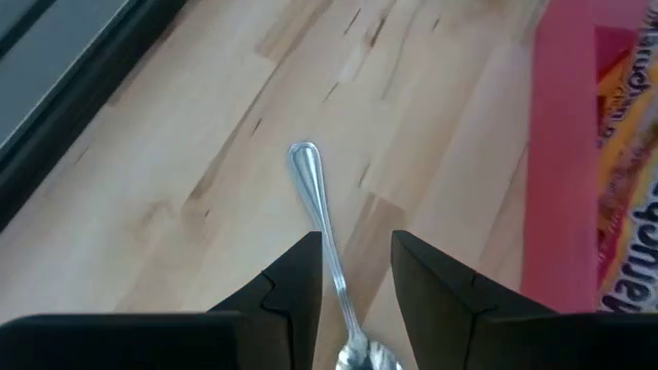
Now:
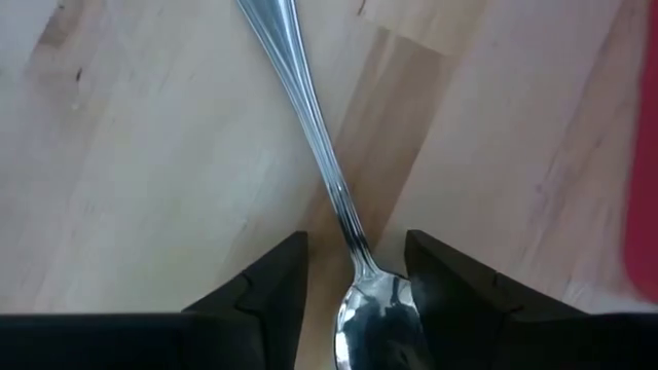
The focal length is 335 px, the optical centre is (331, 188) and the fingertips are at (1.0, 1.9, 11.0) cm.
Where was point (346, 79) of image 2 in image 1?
[350, 220]
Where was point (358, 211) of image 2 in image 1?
[352, 300]
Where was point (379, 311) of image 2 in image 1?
[359, 360]
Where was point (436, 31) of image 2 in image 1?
[402, 196]
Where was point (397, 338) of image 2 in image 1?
out of view
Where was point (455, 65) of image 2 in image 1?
[412, 216]
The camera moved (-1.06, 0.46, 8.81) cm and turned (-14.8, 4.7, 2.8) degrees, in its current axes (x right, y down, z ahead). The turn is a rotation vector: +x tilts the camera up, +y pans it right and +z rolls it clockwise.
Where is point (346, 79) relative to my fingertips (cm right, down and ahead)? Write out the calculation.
In image 1: (350, 220)
Lens distortion: small
With the camera's turn undone = (350, 220) rotated by (14.8, -4.7, -2.8) degrees = (322, 133)
Shift in y = 133 − 79 = 54 px
Pixels from centre = 133 − 188 = -55 px
Depth = (focal length × move down − pixels from centre × move ahead) / shift = (335 × 0.46 − (-55) × 8.81) / 54 = (154.1 − (-484.55)) / 54 = 638.65 / 54 = 11.8 cm
Right of the camera = (x − centre x) × depth / focal length = (346 − 331) × 11.8 / 335 = 0.5 cm
Down from the camera = (y − centre y) × depth / focal length = (79 − 188) × 11.8 / 335 = -3.8 cm
Offset = (right, down, depth) − fingertips = (0.5, -3.8, 11.8) − (1.0, 1.9, 11.0) = (-0.5, -5.7, 0.8) cm
If I closed now, would that point be between the fingertips? no
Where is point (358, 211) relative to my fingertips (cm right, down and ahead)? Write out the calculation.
In image 1: (352, 300)
Lens distortion: small
With the camera's turn undone = (352, 300) rotated by (14.8, -4.7, -2.8) degrees = (327, 209)
Shift in x = 327 − 358 = -31 px
Pixels from centre = 327 − 331 = -4 px
Depth = (focal length × move right − pixels from centre × move ahead) / shift = (335 × (-1.06) − (-4) × 8.81) / (-31) = (-355.1 − (-35.24)) / (-31) = -319.86 / (-31) = 10.3 cm
Right of the camera = (x − centre x) × depth / focal length = (358 − 331) × 10.3 / 335 = 0.8 cm
Down from the camera = (y − centre y) × depth / focal length = (211 − 188) × 10.3 / 335 = 0.7 cm
Offset = (right, down, depth) − fingertips = (0.8, 0.7, 10.3) − (1.0, 1.9, 11.0) = (-0.2, -1.2, -0.7) cm
If I closed now, would that point be between the fingertips? maybe
